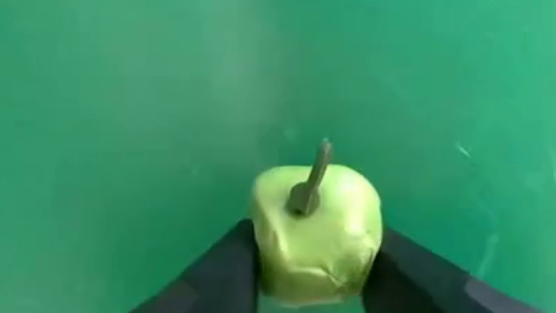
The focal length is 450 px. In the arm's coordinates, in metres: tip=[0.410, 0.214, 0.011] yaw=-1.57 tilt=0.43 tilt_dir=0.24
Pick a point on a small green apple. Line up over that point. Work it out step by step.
Small green apple: pixel (317, 232)
Where the gripper would land: (321, 246)
Error right in the picture ≈ 0.000 m
Error up in the picture ≈ 0.005 m
Picture right, in the arm's axes = (cos(yaw), sin(yaw)) = (cos(-1.57), sin(-1.57)) = (0.001, -1.000)
Picture up, in the arm's axes = (-sin(yaw), cos(yaw)) = (1.000, 0.001)
Move = error right × picture right + error up × picture up = 0.000 × (0.001, -1.000) + 0.005 × (1.000, 0.001) = (0.005, 0.000) m
New position = tip + move = (0.410, 0.214) + (0.005, 0.000) = (0.415, 0.214) m
Distance to move = √(0.005² + 0.000²) = 0.005 m
Lined up to begin with (within 0.02 m)? 0.005 < 0.02, so yes
